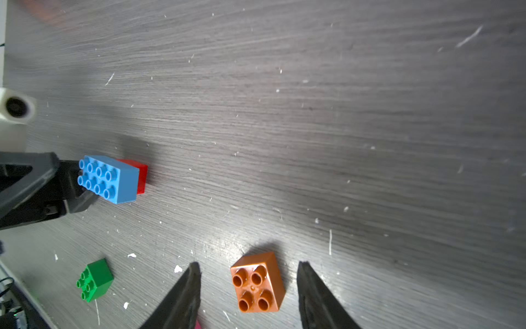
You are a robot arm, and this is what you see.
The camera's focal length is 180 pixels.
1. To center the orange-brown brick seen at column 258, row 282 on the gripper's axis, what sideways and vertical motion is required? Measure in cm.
right 0.2 cm and down 4.1 cm
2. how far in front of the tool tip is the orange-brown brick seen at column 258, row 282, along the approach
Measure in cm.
2.1 cm
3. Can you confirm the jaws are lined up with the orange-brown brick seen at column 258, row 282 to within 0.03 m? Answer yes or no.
no
